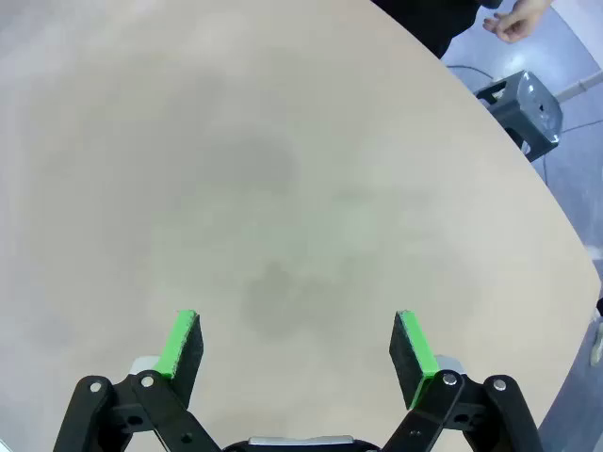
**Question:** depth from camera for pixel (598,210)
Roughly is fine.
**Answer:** ~1618 mm

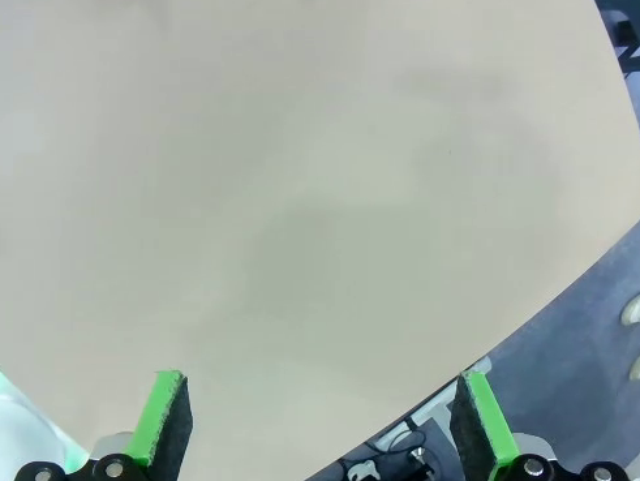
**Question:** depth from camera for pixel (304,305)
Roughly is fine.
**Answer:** ~356 mm

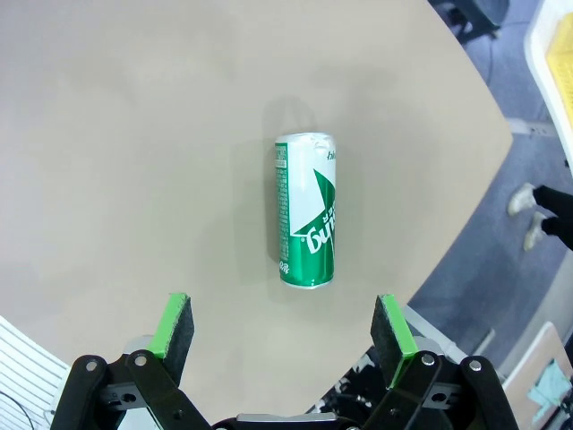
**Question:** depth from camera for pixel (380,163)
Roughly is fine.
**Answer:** ~334 mm

